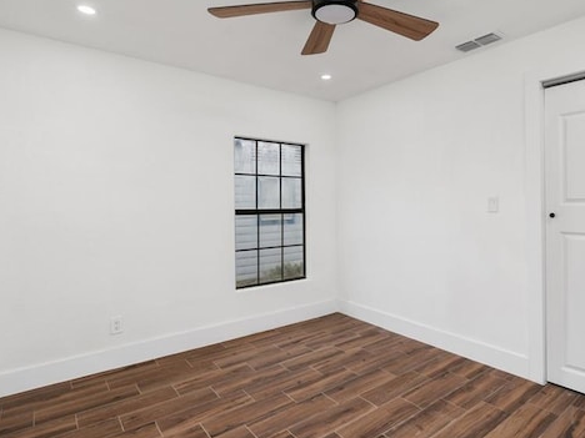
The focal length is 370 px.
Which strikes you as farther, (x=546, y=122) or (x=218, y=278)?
(x=218, y=278)

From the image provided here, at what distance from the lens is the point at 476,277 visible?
9.62ft

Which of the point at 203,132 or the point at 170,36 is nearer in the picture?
the point at 170,36

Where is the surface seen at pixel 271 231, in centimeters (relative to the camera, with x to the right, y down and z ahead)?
(-22, 14, 413)

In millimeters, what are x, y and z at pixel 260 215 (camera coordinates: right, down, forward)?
(-331, -44, 4004)

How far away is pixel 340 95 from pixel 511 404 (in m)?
3.27

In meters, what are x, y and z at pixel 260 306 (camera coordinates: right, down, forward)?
(-0.31, 0.90, 3.86)

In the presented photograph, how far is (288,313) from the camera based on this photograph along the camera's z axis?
4026 mm

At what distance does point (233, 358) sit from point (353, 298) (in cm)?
159

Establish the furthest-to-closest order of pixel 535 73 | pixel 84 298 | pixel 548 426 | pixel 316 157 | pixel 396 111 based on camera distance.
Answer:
pixel 316 157, pixel 396 111, pixel 84 298, pixel 535 73, pixel 548 426

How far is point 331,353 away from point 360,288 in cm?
106

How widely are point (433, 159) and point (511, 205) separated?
2.73 ft

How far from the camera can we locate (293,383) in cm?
275

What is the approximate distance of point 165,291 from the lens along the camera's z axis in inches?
131

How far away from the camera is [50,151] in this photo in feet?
9.39

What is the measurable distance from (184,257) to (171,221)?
0.35 m

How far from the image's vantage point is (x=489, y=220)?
2826 millimetres

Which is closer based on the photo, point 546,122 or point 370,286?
point 546,122

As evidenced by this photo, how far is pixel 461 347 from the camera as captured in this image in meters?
3.04

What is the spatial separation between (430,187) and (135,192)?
258 centimetres

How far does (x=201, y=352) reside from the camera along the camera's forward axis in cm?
339

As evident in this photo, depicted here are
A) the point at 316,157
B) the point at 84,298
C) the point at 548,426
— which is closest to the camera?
the point at 548,426

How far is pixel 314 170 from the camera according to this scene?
4243 mm
